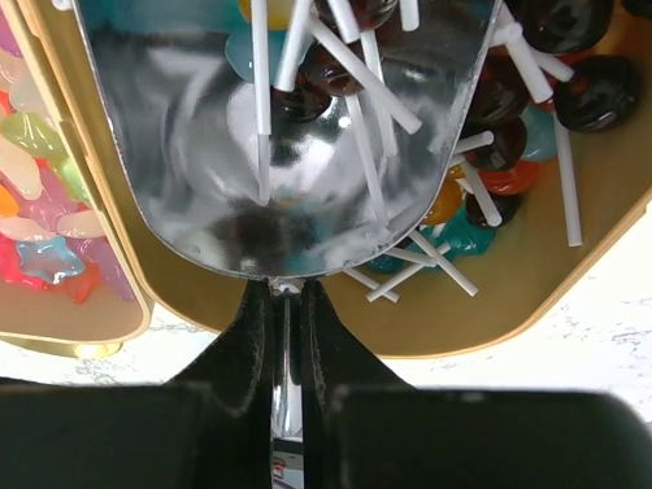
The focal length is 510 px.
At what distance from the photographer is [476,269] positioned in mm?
159

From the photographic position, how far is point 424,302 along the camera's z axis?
16.7 cm

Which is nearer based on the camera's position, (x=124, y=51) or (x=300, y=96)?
(x=124, y=51)

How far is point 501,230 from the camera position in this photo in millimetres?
152

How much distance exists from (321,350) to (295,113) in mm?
48

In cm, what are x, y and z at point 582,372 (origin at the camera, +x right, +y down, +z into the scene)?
(13.1, 6.6, 27.0)

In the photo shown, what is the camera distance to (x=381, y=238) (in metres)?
0.114

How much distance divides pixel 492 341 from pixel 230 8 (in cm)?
11.2

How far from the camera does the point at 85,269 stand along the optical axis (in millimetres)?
166

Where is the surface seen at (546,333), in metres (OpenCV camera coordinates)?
(0.099, 0.040, 0.236)

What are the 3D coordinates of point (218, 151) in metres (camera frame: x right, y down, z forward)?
(-0.022, -0.019, 0.103)

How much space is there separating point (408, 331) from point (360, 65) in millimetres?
98

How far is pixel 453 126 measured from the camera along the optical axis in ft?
0.306

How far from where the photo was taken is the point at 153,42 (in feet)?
0.272

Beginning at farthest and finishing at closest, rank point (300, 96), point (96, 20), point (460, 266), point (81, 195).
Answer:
point (460, 266), point (81, 195), point (300, 96), point (96, 20)

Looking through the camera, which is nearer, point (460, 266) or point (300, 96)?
point (300, 96)

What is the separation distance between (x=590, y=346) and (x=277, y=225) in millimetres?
194

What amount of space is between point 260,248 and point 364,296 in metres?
0.066

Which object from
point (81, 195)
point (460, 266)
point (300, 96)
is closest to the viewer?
point (300, 96)

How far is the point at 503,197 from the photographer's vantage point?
0.141m

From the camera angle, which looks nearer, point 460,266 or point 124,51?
point 124,51

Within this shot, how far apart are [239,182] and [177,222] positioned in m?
0.016

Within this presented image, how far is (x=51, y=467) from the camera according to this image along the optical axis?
0.031 meters
